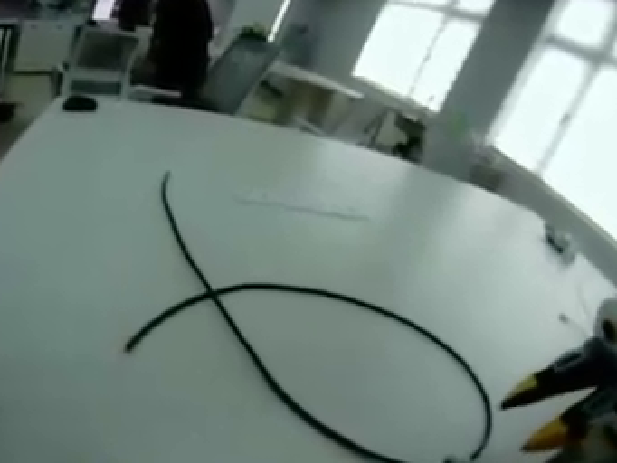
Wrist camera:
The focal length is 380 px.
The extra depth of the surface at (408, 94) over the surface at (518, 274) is 278.7 centimetres.
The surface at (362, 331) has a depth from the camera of 46.5 centimetres.
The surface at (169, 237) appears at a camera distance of 49.6 centimetres.
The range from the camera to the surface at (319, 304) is 48.4 centimetres.
